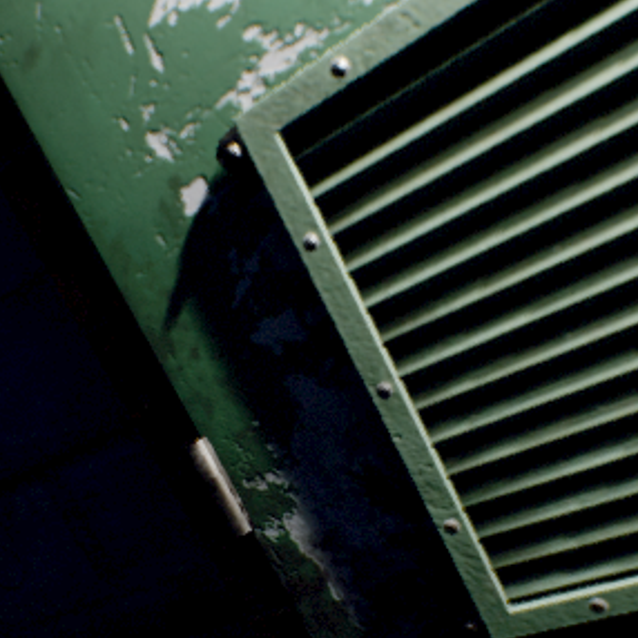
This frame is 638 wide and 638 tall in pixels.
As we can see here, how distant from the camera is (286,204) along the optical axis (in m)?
0.76

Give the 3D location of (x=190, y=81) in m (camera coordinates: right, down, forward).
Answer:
(-0.14, -0.24, 0.79)

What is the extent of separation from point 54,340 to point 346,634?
0.79 m

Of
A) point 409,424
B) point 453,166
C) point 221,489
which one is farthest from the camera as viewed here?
point 221,489

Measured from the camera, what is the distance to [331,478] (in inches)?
32.9

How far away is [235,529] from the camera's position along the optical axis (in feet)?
2.86

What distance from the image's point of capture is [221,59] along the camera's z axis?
0.78m

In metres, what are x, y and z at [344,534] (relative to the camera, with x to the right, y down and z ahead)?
(0.03, 0.27, 0.85)

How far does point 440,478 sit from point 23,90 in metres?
0.64

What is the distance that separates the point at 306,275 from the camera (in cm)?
80

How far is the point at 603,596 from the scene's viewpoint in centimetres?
73

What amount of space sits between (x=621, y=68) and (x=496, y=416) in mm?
327

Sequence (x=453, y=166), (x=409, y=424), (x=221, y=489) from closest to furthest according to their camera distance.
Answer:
(x=453, y=166)
(x=409, y=424)
(x=221, y=489)

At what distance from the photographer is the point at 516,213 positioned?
71cm

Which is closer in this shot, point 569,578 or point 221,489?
point 569,578

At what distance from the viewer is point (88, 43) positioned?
0.82 m

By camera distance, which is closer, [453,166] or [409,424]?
[453,166]

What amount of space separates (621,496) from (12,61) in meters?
0.81

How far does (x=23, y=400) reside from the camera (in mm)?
1380

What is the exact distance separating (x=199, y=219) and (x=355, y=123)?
8.1 inches

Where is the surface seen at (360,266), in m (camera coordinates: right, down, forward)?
(0.04, -0.05, 0.75)

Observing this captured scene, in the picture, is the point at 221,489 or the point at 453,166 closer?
the point at 453,166

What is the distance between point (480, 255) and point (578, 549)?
33 cm
